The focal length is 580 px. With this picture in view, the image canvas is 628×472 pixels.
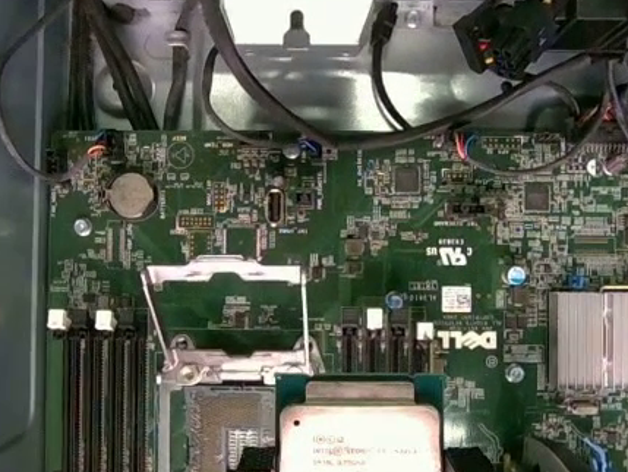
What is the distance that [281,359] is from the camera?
251mm

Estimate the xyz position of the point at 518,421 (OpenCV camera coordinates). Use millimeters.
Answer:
(91, 82, 253)

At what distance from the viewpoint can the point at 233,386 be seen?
0.257 metres

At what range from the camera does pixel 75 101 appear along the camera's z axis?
0.924 ft

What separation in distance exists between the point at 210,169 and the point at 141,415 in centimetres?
11.4

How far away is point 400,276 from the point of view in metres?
0.258

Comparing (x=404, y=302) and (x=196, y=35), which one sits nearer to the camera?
(x=404, y=302)

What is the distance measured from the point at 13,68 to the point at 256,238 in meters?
0.123

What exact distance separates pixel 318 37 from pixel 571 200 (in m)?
0.144

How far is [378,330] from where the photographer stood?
0.822 ft

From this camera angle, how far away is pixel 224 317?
261 millimetres

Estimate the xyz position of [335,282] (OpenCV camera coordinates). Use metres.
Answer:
(0.010, 0.021, 0.259)

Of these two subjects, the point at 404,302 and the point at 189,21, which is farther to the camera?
the point at 189,21

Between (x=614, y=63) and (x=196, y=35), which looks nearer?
(x=614, y=63)

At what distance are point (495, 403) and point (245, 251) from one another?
0.131 m

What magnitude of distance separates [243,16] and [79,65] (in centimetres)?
13.7

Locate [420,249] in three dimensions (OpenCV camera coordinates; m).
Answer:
(0.048, 0.006, 0.258)

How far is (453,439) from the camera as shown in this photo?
0.255 meters

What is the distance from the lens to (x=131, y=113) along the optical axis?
0.274m

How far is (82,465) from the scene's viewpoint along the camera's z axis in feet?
0.850
